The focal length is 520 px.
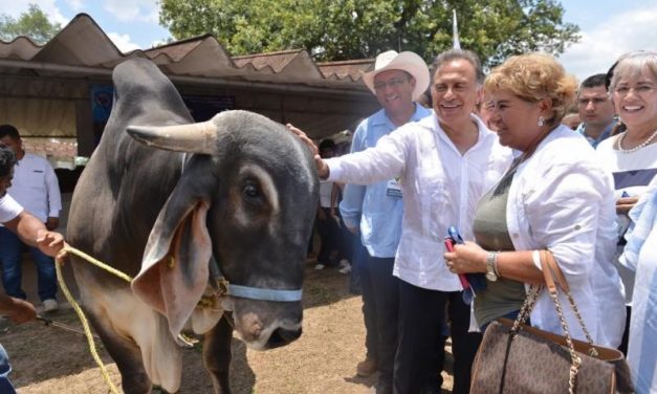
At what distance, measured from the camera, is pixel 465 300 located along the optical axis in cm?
204

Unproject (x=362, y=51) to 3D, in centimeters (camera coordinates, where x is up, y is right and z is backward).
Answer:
(453, 105, -1619)

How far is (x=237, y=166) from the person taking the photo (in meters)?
1.81

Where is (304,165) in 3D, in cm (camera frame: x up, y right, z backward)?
(11, -9, -183)

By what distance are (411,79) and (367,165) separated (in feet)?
3.40

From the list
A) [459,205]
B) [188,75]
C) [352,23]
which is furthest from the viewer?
[352,23]

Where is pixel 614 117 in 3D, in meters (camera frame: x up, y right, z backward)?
(0.53, 1.90, -3.45)

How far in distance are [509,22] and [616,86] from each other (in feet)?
56.4

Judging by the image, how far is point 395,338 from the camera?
3.03 metres

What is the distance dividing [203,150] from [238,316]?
1.96ft

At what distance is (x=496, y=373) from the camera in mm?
1669

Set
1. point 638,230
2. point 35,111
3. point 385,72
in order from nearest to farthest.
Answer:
point 638,230
point 385,72
point 35,111

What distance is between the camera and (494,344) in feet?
5.62

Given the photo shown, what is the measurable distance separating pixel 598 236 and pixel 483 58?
16.9 metres

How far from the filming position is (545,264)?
1615 mm

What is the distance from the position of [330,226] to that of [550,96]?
556cm

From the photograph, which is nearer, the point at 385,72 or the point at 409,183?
the point at 409,183

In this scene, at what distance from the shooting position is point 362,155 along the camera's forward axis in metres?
2.45

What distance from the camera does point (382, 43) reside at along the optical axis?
16.2 m

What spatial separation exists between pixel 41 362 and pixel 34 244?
1945 mm

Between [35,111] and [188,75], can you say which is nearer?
[188,75]

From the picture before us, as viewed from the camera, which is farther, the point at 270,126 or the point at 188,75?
the point at 188,75

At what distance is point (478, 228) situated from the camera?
1.86 meters
